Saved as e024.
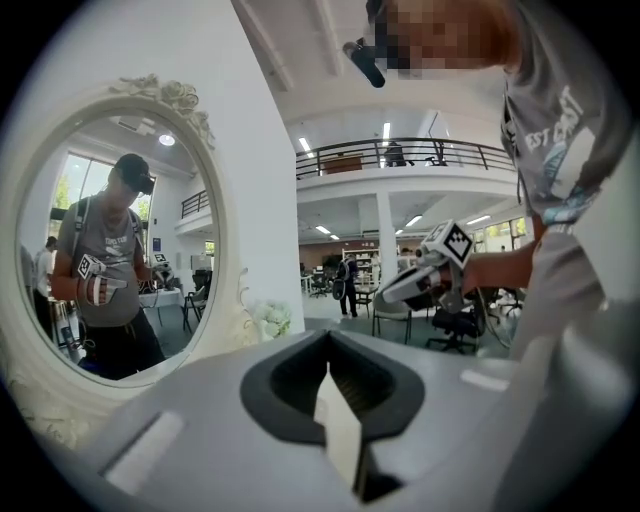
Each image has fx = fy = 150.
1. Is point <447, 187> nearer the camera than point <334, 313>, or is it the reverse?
Point <447, 187>
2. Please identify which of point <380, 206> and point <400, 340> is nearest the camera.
Point <400, 340>
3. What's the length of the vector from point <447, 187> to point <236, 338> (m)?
3.92 metres
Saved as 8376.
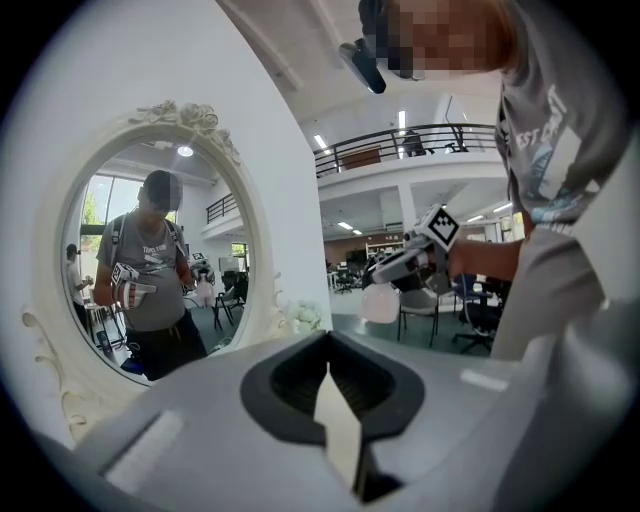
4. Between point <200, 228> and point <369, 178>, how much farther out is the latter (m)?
2.33 metres
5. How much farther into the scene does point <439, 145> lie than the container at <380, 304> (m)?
2.22 metres
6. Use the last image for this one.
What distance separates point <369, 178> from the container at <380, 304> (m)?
3.06 metres
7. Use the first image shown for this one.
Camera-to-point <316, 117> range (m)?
3.61 metres
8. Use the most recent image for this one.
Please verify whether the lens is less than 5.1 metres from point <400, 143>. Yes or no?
Yes
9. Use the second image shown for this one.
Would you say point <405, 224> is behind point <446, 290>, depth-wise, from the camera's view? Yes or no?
Yes
